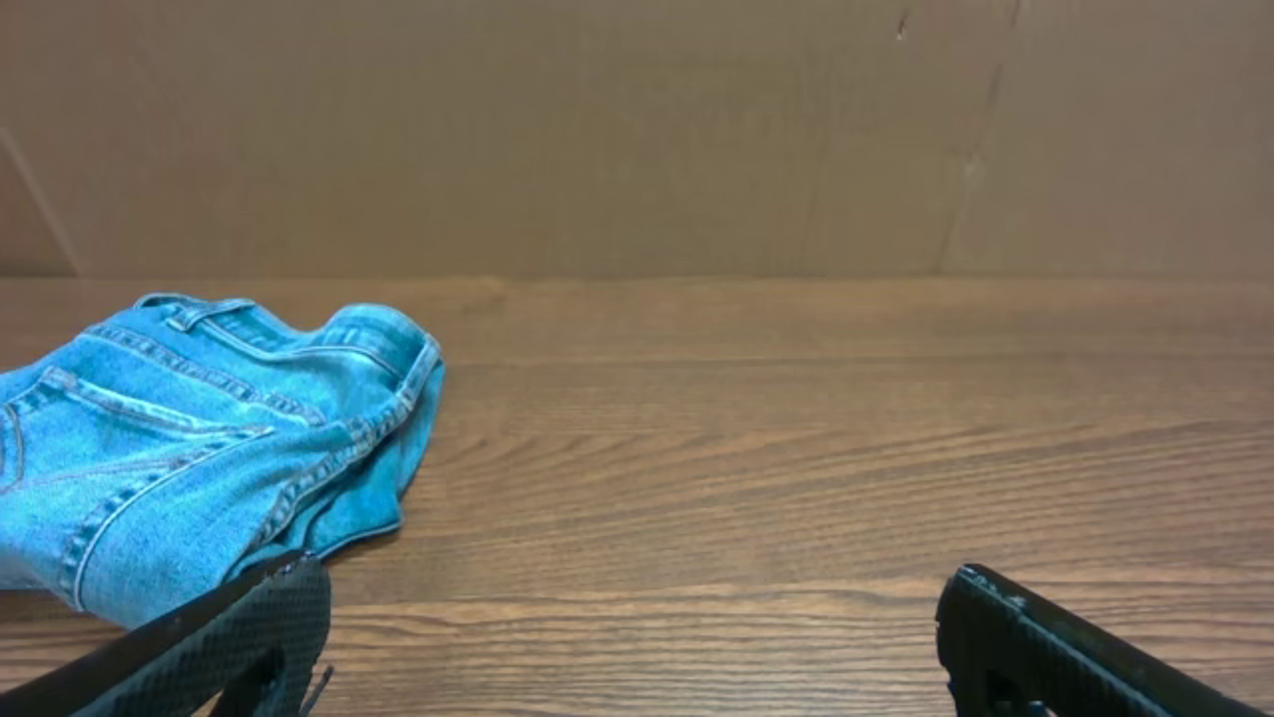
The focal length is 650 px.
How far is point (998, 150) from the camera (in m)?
0.589
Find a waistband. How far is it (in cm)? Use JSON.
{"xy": [369, 329], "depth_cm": 36.5}
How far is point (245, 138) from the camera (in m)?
0.527
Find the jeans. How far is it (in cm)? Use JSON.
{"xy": [213, 431], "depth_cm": 30.5}
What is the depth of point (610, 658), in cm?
27.2
